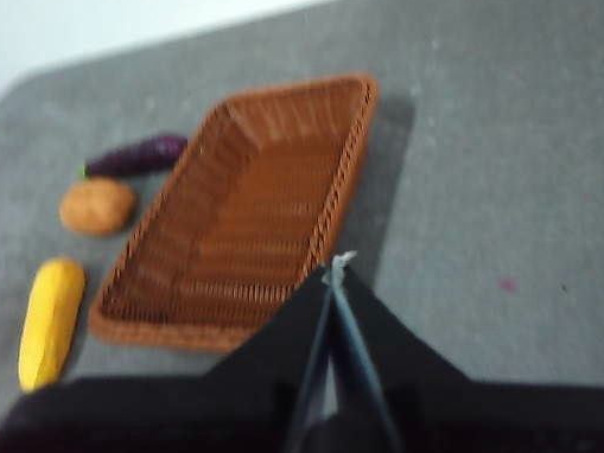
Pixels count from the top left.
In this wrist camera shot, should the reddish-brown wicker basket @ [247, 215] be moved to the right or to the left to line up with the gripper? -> right
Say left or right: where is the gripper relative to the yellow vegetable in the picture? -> right
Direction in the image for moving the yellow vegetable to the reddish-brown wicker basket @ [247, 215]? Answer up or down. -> up
